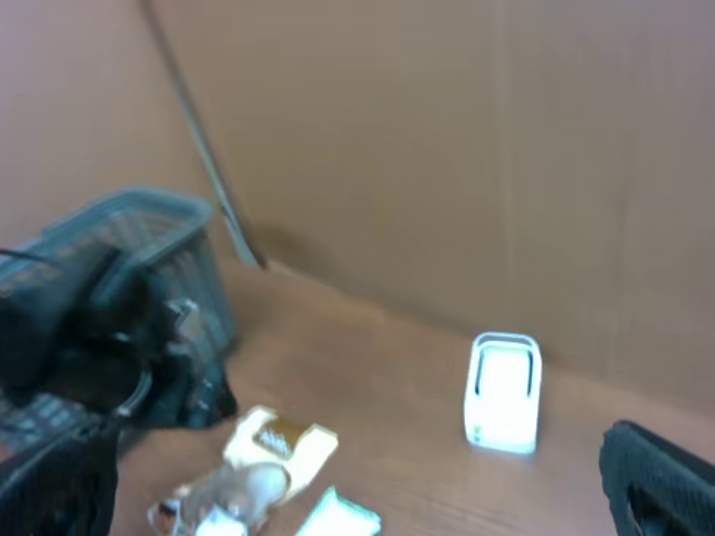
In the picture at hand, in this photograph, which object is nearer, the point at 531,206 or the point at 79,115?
the point at 531,206

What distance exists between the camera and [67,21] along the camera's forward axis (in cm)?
85.5

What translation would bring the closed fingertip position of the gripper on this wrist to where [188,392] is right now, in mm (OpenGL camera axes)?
(-160, -82, -361)

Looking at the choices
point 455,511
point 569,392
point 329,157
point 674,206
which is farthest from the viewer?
point 329,157

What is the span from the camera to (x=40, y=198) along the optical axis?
0.909 meters

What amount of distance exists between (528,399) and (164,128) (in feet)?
2.980

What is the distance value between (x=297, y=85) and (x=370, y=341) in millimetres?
433

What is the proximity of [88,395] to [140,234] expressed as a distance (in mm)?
616

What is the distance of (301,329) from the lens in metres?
0.905

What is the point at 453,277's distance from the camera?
76.4cm

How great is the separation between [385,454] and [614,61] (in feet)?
1.762

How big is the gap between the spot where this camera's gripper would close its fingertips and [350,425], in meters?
0.643

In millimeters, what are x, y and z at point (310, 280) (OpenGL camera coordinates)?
(-99, -27, -1035)

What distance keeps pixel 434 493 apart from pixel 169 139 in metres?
0.893

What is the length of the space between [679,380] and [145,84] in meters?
1.066

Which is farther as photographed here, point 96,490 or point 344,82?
point 344,82

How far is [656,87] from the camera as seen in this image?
439mm

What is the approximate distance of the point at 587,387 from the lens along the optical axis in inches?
26.17

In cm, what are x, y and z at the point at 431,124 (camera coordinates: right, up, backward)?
(9.6, 18.7, -62.4)

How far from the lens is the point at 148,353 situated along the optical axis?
0.430 meters

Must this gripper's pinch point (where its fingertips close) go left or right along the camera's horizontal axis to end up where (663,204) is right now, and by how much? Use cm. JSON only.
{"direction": "right", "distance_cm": 32.2}

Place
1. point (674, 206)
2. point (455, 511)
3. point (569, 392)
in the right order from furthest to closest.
point (569, 392) > point (455, 511) > point (674, 206)

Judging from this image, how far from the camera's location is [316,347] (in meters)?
0.858

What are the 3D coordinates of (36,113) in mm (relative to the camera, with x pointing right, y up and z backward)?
(-568, 273, -863)

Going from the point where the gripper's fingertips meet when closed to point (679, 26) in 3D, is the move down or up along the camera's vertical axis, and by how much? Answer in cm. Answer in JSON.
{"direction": "up", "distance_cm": 24.2}

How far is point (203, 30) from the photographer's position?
31.42 inches

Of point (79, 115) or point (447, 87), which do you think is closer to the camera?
point (447, 87)
